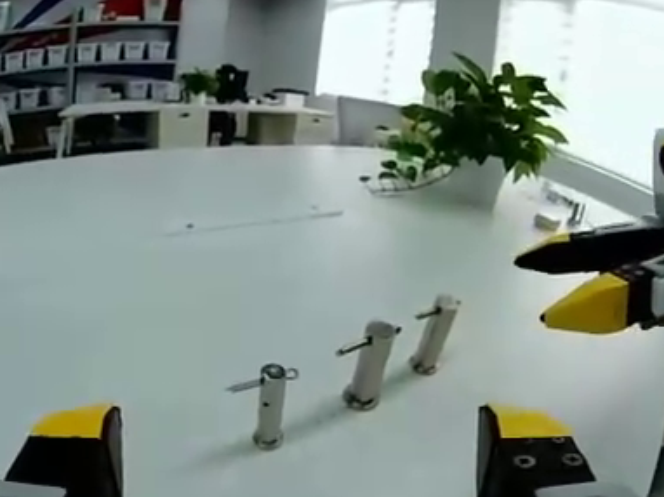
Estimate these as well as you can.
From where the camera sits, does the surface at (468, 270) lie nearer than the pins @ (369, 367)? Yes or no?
No.
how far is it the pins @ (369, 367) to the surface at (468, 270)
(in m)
0.316
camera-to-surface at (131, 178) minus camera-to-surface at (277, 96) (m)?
-3.133
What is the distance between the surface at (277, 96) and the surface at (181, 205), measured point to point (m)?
3.635
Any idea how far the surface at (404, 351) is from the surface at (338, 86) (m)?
4.255
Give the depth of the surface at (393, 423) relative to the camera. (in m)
0.234
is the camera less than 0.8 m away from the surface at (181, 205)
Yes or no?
Yes.
